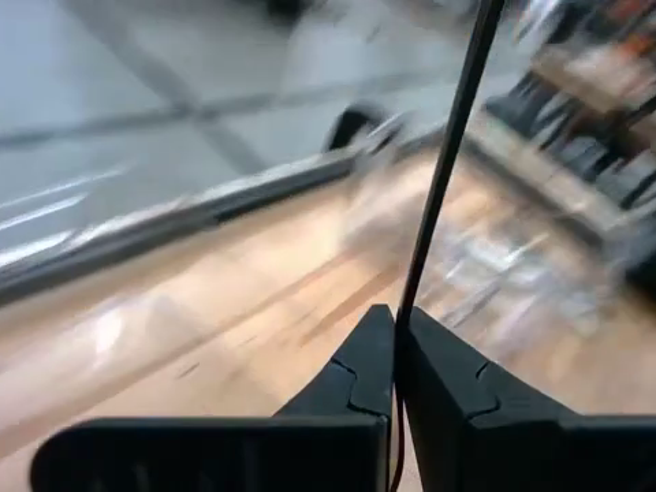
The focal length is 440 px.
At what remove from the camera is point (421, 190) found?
57.5cm

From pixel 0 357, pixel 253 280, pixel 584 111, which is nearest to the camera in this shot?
pixel 0 357

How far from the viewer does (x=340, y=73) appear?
3.13 metres

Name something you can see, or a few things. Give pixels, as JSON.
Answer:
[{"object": "slim utensil", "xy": [444, 151]}]

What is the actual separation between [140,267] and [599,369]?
0.45 m

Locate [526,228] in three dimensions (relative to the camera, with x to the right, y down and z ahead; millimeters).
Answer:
(277, -24, 598)

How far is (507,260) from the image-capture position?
1.731 ft

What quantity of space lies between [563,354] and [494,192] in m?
0.28

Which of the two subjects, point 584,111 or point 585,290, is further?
point 584,111

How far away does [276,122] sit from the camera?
2366 millimetres

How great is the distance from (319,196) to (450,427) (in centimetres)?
44.2

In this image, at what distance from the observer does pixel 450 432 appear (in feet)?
0.21

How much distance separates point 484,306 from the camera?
452 millimetres

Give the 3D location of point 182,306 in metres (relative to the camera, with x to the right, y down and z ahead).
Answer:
(-0.109, 0.046, 0.342)

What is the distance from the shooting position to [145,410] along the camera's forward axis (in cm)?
28.1

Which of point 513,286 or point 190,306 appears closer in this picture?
point 190,306

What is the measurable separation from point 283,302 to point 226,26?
3.16 metres

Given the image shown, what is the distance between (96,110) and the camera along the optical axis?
1.95 metres
